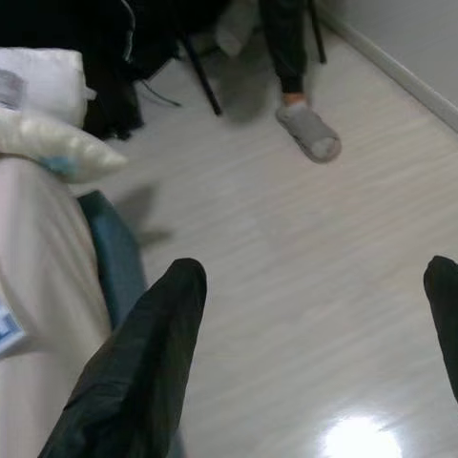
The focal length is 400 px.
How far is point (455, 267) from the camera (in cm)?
9.2
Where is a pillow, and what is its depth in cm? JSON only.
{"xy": [66, 150], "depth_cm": 64.4}
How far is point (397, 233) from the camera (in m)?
0.886
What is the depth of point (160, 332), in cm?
7.1
